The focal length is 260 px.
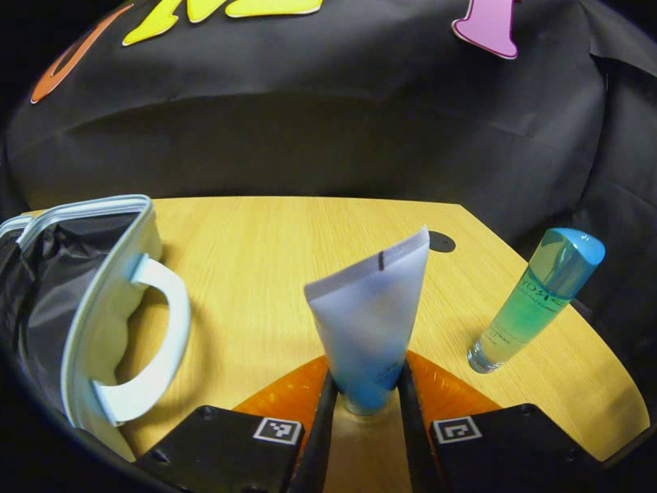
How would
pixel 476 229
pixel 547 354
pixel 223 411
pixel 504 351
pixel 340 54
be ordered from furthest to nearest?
pixel 476 229, pixel 340 54, pixel 547 354, pixel 504 351, pixel 223 411

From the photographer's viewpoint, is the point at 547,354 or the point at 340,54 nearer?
the point at 547,354

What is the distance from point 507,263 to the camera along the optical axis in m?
0.28

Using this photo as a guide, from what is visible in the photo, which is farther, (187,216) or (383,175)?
(383,175)

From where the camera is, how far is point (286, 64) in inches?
10.16

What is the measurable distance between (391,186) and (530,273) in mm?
325

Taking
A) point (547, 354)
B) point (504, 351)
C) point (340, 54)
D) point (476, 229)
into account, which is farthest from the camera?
point (476, 229)

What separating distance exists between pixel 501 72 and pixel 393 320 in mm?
489

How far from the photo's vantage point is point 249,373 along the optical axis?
0.509 feet

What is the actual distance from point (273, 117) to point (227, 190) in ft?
0.47

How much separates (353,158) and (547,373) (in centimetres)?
39.4

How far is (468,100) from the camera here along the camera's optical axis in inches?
11.95

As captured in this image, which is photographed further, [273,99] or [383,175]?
[383,175]

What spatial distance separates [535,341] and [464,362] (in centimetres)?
9.1

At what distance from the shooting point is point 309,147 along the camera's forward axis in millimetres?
343

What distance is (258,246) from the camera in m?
0.28

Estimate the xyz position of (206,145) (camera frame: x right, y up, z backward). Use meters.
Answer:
(-0.184, 0.162, -0.316)

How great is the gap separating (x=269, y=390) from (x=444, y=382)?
0.263ft

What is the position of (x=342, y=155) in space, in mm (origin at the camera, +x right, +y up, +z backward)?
(17, 154, -358)

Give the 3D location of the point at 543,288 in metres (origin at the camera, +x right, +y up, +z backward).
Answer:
(0.108, -0.026, -0.095)

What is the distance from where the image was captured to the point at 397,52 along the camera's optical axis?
0.836 feet

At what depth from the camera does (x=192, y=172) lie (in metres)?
0.34

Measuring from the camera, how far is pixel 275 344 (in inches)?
7.07
